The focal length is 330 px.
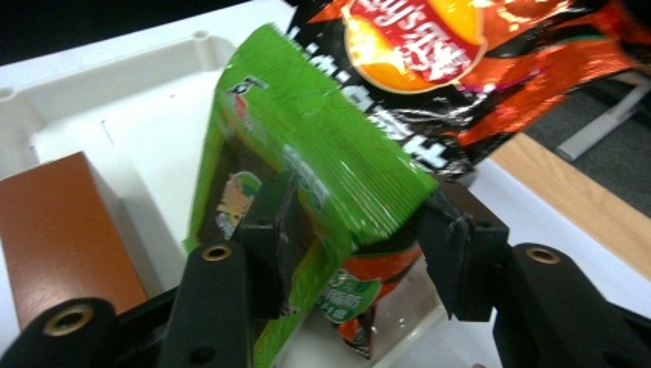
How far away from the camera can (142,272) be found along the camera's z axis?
18.5 cm

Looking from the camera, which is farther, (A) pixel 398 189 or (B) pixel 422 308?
(B) pixel 422 308

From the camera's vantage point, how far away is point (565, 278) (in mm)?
61

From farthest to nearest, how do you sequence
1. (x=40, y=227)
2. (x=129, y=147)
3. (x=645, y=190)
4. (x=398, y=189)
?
(x=645, y=190) → (x=129, y=147) → (x=40, y=227) → (x=398, y=189)

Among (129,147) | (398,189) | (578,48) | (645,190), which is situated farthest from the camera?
(645,190)

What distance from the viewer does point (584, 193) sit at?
309 mm

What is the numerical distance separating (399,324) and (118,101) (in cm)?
30.7

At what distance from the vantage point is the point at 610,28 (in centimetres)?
11.6

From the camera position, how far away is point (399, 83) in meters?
0.141

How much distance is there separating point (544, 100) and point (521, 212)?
185mm

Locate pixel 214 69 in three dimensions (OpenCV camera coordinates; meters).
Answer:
(-0.114, -0.117, 0.343)

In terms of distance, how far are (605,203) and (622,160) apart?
1.203 meters

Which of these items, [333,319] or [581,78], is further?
[333,319]

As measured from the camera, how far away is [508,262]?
69 millimetres

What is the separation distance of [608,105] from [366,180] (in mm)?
1734

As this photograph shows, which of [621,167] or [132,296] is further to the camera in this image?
[621,167]

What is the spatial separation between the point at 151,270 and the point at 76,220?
0.059 meters

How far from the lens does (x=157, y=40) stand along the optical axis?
37.3cm

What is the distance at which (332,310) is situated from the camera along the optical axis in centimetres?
17.2

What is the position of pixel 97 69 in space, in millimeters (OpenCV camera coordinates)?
(-195, -98, 284)

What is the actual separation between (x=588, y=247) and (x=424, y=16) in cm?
23.2

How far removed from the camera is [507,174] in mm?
293

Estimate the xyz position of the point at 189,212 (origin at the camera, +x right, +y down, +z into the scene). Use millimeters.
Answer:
(-100, 21, 246)
